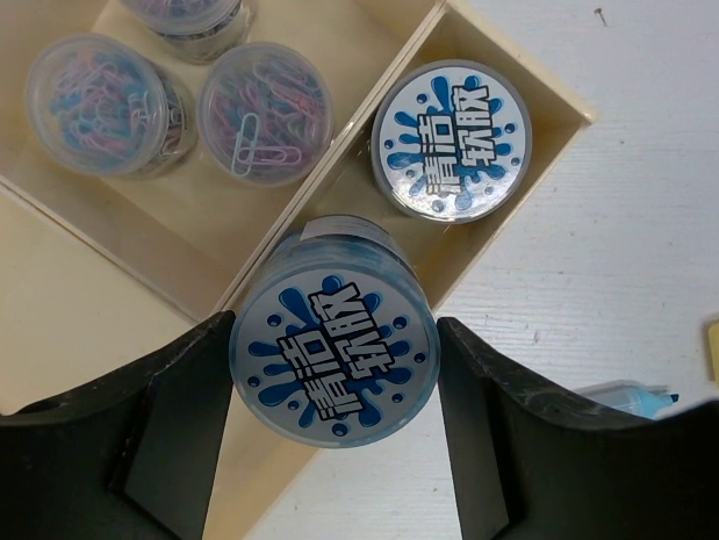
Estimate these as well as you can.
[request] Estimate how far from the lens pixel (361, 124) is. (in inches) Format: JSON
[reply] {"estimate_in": 7.1}
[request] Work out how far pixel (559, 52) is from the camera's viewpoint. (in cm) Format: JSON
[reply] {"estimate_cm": 24.2}
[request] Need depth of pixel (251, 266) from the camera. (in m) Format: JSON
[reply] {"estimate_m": 0.192}
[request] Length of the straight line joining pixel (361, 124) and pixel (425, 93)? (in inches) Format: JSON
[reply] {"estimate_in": 1.1}
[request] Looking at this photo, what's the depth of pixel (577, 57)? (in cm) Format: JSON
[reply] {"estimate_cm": 24.2}
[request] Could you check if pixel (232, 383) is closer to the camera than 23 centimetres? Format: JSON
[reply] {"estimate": true}
